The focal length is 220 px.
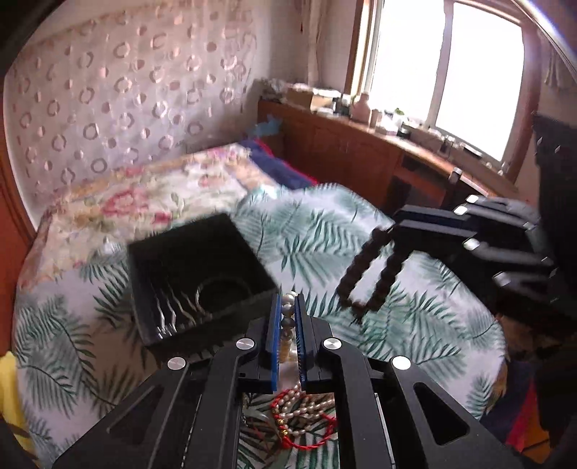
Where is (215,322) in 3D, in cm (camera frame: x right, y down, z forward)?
(-5.8, 6.1, 16.4)

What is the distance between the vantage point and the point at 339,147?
140.4cm

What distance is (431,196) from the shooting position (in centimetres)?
102.8

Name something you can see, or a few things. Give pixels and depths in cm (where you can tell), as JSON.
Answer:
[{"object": "palm-leaf printed cover", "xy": [415, 325], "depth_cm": 23.2}, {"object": "dark brown wooden bead bracelet", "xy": [371, 274]}, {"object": "white pearl bead necklace", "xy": [287, 310]}]

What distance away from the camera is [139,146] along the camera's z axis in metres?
1.443

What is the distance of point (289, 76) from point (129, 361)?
2446 mm

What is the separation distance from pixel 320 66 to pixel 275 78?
1.560 ft

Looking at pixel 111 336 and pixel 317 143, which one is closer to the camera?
pixel 111 336

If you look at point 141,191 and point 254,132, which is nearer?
point 141,191

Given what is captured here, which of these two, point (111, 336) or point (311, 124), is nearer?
point (111, 336)

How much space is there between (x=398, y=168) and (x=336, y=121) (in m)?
0.541

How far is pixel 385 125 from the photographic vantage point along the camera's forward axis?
3.892 feet

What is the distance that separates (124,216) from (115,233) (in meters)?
0.116

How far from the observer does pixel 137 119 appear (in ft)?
4.230

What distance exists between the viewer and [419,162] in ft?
3.324

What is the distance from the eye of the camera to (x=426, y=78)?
41.74 inches

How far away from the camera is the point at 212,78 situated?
4.714 ft

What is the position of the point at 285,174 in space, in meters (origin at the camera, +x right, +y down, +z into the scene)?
(-0.014, -0.367, 1.099)
